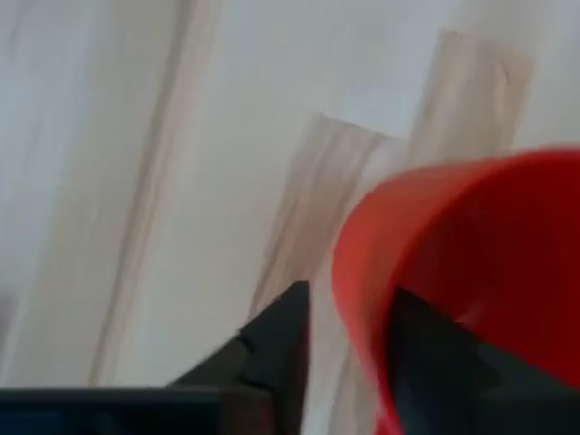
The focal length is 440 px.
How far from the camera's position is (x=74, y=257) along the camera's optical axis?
0.176 metres

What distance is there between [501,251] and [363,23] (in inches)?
4.10

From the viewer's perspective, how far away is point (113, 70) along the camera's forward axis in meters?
0.171

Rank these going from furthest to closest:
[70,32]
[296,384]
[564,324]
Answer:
[70,32] → [564,324] → [296,384]

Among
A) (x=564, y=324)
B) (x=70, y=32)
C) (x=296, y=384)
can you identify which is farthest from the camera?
(x=70, y=32)

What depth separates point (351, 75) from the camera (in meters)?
0.176

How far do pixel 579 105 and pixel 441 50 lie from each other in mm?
65

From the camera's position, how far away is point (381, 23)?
175 mm

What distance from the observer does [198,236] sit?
17.7 cm

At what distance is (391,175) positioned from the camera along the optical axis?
17.9 cm

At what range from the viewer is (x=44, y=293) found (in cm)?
17.6

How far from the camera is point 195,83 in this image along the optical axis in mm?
173

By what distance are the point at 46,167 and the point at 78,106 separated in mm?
27

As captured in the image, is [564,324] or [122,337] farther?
[122,337]

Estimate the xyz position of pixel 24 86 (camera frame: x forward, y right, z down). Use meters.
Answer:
(0.170, -0.102, -0.050)

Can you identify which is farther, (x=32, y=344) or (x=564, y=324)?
(x=32, y=344)

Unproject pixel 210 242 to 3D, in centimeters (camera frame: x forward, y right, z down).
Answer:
(17.8, -3.2, 1.0)

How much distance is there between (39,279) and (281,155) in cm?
10.9

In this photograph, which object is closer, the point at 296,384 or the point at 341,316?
the point at 296,384

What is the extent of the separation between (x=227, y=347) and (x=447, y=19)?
0.165 m

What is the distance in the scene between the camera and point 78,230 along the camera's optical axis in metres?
0.175

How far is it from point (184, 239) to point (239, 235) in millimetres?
22

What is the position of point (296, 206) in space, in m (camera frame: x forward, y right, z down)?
(0.178, 0.003, -0.005)
